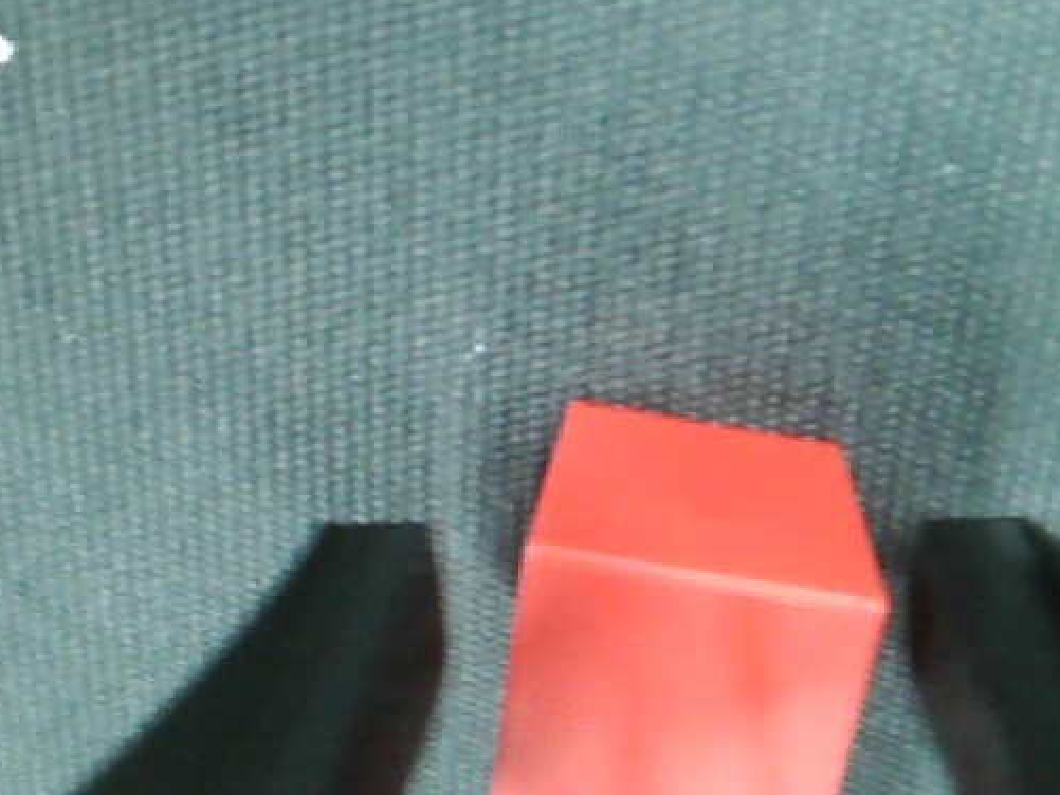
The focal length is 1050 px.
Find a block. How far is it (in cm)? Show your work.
Pixel: (697, 635)
Endpoints: (515, 616), (875, 666)
Size in pixels = sqrt((875 - 515)^2 + (666 - 616)^2) = 363 px
True size: about 3.2 cm
Distance from the camera = focal length * true size / size in pixels = 1050 * 3.2 / 363 = 9.3 cm
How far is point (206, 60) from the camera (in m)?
0.101
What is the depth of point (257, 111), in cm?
10.2
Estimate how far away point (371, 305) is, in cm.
10.7
